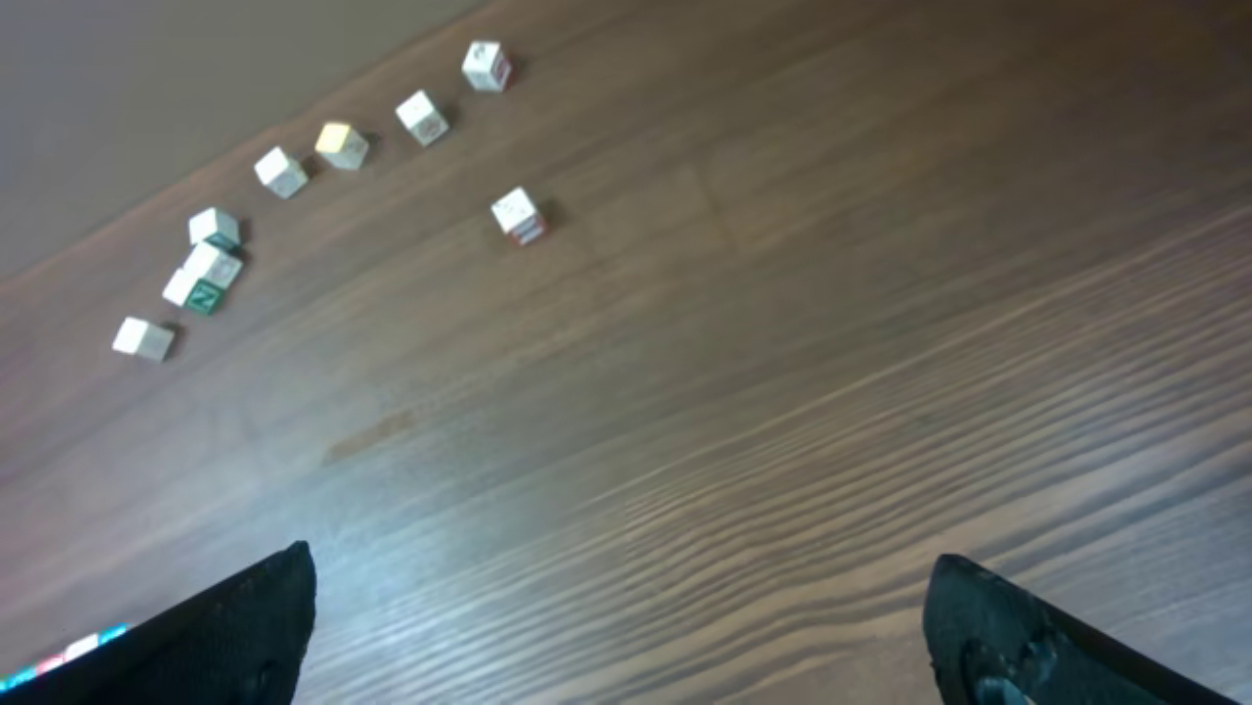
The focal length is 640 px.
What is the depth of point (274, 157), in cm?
60.0
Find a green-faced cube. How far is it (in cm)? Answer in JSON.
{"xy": [210, 226], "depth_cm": 59.4}
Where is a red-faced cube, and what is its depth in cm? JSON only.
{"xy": [519, 216], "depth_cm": 50.4}
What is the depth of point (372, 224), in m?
0.58
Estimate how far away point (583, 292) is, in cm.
50.0
